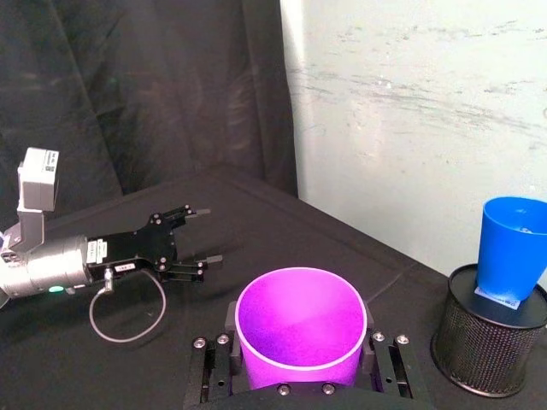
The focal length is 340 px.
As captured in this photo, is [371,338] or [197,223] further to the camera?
[197,223]

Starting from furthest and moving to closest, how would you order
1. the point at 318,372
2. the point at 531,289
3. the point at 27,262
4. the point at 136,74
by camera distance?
the point at 136,74 → the point at 27,262 → the point at 531,289 → the point at 318,372

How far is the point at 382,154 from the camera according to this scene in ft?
2.732

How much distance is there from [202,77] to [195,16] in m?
0.127

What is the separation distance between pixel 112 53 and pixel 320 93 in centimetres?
52.9

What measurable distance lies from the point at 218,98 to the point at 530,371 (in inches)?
30.35

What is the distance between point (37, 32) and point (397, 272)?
755 millimetres

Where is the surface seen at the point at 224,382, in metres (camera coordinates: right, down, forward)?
(-0.018, 0.066, 0.124)

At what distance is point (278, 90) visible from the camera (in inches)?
35.83

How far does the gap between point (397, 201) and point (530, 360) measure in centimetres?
52.5

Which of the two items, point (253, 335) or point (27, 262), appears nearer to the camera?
point (253, 335)

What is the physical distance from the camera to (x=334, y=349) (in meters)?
0.165

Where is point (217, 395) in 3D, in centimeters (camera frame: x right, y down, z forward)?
(-2.0, 6.8, 11.9)

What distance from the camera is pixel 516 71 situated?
538 millimetres

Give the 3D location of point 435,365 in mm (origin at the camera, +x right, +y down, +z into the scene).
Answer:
(175, 172, 358)

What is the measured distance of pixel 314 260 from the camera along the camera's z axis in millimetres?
530

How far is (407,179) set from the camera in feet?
2.615

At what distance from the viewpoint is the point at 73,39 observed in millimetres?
654

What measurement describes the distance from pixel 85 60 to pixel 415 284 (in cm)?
73.6

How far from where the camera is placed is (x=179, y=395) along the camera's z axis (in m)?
0.355

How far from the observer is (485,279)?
1.022 ft

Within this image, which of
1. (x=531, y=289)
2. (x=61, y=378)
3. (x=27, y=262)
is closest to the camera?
(x=531, y=289)

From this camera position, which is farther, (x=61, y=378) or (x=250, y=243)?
(x=250, y=243)
